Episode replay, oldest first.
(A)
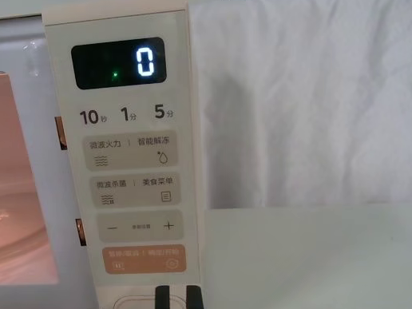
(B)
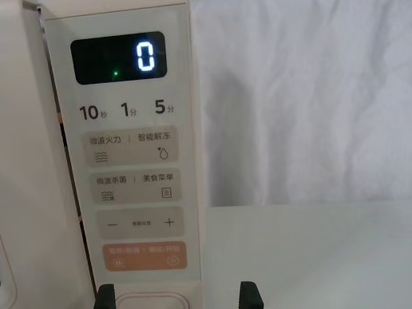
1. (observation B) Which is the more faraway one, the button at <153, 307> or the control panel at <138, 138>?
The button is deeper.
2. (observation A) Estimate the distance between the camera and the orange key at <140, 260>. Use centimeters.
Looks like 22.4 cm.
